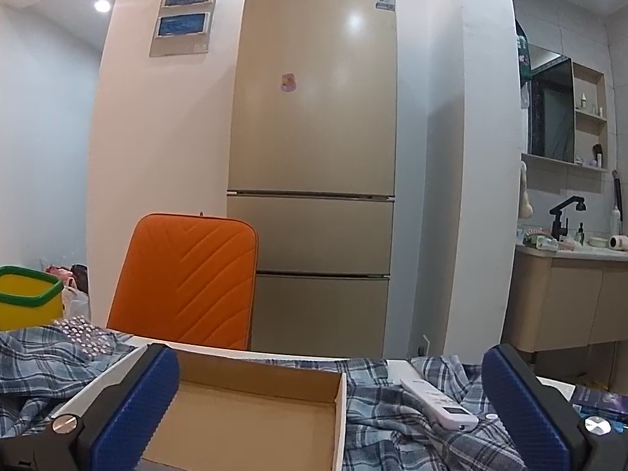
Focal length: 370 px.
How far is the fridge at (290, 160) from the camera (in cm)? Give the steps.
Actual size ≈ 51.1 cm
Edge pixels: (230, 158), (394, 164)
Size in pixels = √((394 − 230)² + (164 − 158)²) = 164 px
Distance from the camera = focal length × actual size ÷ size in pixels = 370 × 51.1 ÷ 164 = 115.3 cm
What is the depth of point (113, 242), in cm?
161.3
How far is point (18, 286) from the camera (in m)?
0.420
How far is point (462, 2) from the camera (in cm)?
110.8
